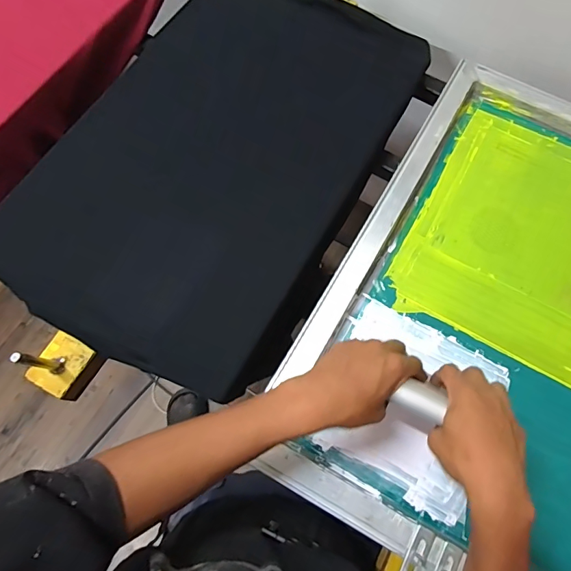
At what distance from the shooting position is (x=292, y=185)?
0.674m

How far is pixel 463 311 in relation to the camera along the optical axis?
0.527 metres

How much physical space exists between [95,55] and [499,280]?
0.742 meters

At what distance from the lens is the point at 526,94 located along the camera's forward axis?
616 mm

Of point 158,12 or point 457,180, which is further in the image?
point 158,12

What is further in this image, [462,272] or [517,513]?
[462,272]

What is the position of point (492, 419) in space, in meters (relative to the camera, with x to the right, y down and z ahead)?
(0.179, 0.115, 0.341)

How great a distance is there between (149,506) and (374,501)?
0.233 metres

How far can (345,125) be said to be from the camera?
66.6 centimetres

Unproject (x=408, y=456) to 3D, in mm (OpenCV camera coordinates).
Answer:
(146, 199, 477)

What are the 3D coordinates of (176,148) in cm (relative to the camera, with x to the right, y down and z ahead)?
(-16.0, -21.0, 66.1)

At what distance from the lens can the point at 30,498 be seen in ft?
0.993

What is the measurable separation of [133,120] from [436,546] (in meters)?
0.679

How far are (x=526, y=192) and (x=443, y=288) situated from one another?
20.4 cm

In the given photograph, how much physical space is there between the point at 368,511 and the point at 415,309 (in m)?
0.243

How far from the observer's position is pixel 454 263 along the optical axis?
1.805 feet

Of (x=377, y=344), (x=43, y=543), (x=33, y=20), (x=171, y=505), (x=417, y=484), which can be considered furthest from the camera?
(x=33, y=20)

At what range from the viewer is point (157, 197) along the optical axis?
668 millimetres

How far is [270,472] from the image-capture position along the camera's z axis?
18.27 inches

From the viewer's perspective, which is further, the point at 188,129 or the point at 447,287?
the point at 188,129

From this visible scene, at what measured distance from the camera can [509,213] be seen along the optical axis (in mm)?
567

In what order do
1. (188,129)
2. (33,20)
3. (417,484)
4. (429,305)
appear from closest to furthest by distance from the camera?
1. (417,484)
2. (429,305)
3. (188,129)
4. (33,20)

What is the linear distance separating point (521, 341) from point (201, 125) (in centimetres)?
55.9
